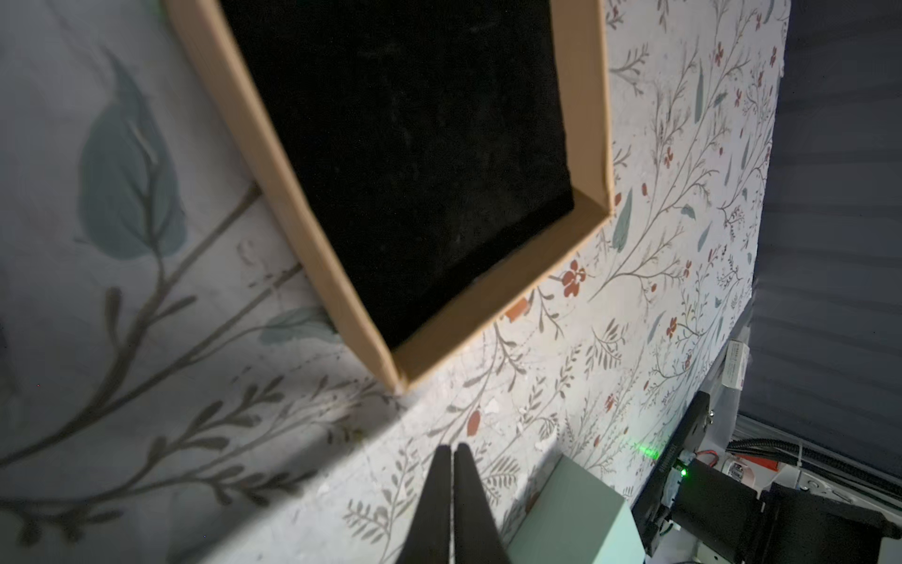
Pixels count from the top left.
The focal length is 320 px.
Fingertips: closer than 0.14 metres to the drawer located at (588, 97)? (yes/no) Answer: Yes.
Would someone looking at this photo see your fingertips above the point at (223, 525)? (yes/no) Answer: Yes.
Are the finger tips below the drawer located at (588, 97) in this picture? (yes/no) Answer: Yes.
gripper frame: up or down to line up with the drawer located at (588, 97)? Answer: Up.
